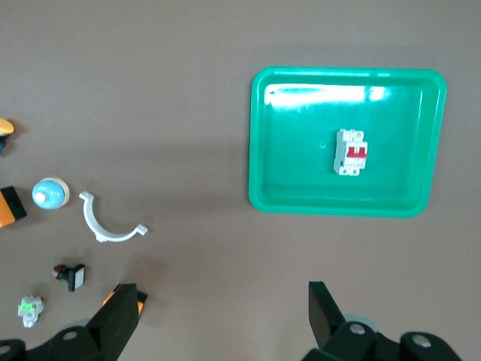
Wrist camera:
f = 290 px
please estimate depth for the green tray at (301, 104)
The camera is 535 mm from the green tray at (301, 104).
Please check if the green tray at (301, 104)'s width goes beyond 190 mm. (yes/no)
Yes
